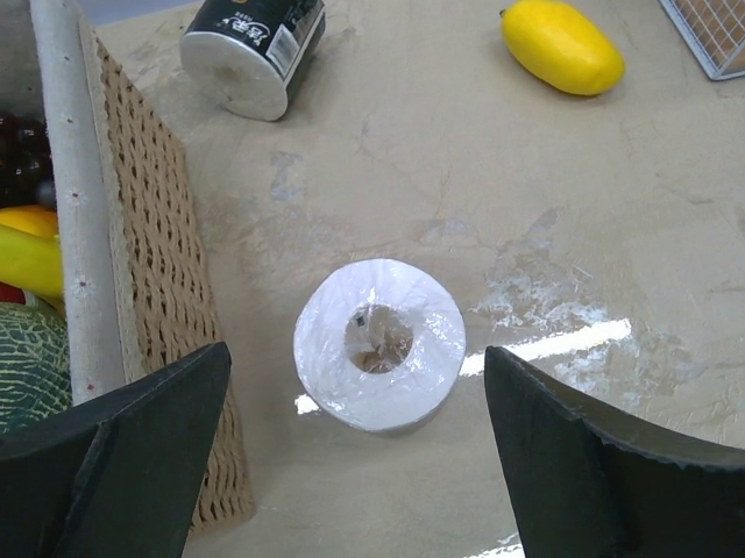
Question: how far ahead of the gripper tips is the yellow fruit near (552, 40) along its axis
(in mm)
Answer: Depth-wise, along the approach, the yellow fruit near (552, 40) lies in front of the fingers by 338 millimetres.

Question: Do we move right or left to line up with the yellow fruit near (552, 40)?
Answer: For alignment with the yellow fruit near (552, 40), the direction of travel is right.

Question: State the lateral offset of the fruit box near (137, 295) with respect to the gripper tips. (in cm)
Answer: The left/right gap between the gripper fingers and the fruit box near (137, 295) measures 12.8 centimetres left.

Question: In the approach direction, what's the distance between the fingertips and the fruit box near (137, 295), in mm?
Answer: Moving straight along its axis, the tool tip reaches the level of the fruit box near (137, 295) after 84 millimetres.

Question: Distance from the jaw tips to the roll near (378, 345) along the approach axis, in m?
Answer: Ignoring sideways offset, the roll near (378, 345) is ahead of the fingertips along the gripper's axis by 0.064 metres.

